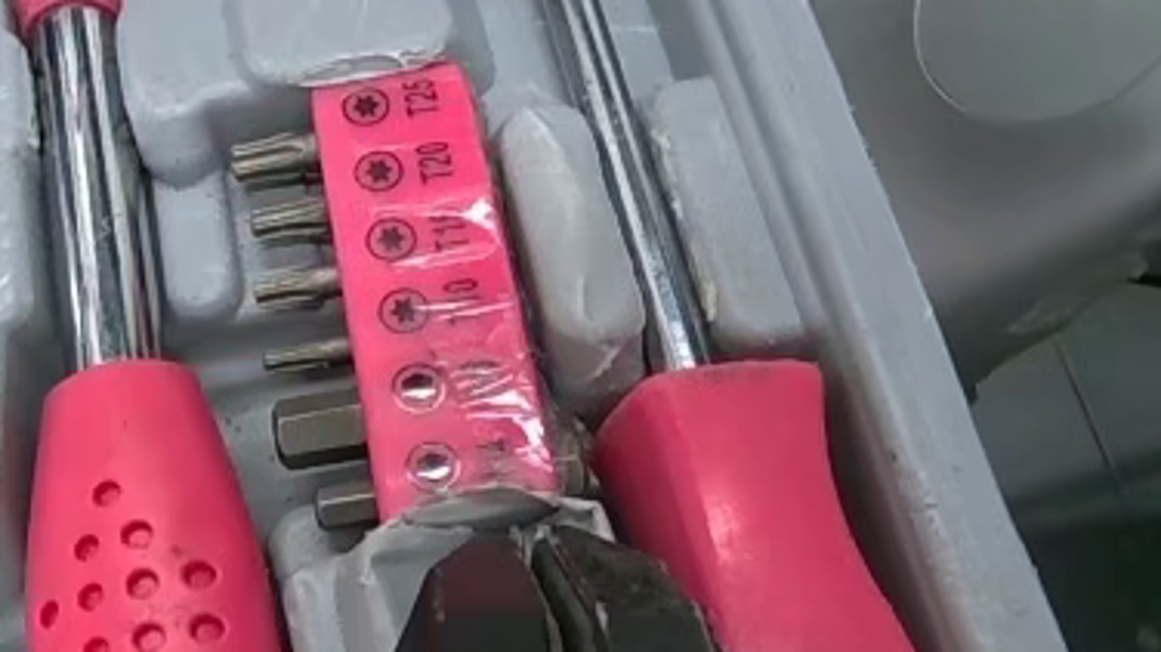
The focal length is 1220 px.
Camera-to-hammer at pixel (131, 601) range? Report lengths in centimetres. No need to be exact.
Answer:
10 cm
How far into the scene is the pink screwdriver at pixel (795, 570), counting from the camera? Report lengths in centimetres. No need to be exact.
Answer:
10 cm
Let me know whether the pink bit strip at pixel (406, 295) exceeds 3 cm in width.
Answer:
no
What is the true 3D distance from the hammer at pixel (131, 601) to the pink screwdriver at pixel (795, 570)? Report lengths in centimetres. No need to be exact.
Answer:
5 cm
